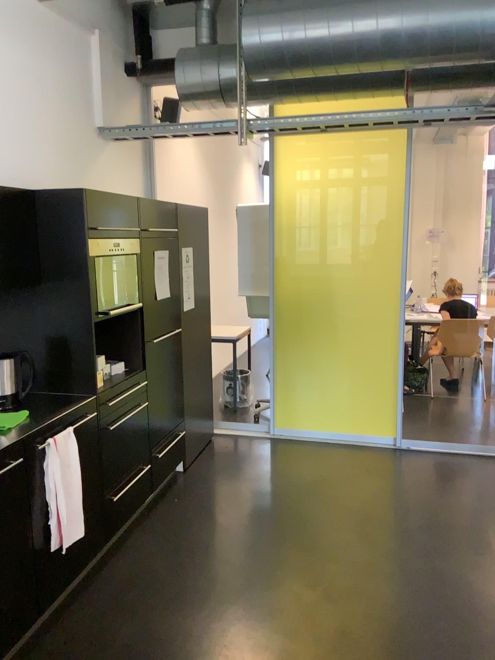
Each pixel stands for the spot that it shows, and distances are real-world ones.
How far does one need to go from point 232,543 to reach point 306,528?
0.45 m

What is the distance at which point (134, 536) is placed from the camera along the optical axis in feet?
9.99

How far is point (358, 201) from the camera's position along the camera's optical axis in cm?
415

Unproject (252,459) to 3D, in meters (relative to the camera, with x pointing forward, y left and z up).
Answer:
(4.10, -0.05, -1.02)

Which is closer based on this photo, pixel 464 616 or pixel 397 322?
pixel 464 616

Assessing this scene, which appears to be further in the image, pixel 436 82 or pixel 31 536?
pixel 436 82

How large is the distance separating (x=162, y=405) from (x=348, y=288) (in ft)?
5.60

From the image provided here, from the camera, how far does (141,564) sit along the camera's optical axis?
2.77 meters

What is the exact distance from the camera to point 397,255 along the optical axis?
415 cm

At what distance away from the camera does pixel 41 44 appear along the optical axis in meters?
3.13

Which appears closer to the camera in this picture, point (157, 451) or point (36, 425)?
point (36, 425)

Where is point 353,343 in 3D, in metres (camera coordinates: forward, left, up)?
(4.34, -0.85, -0.16)

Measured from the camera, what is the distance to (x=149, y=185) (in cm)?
450

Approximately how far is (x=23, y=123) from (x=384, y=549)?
117 inches

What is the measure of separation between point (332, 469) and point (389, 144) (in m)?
2.38

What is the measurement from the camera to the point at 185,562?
279 cm

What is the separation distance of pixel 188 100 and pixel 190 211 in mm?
772

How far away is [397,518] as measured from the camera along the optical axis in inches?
126

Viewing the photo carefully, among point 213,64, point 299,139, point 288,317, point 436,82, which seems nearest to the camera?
point 436,82

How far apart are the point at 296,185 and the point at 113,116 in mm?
1465

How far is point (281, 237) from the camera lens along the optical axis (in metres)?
4.34

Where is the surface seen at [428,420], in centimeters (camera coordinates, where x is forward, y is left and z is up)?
(489, -162, -87)

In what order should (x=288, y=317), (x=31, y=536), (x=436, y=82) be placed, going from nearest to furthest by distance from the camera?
(x=31, y=536) < (x=436, y=82) < (x=288, y=317)
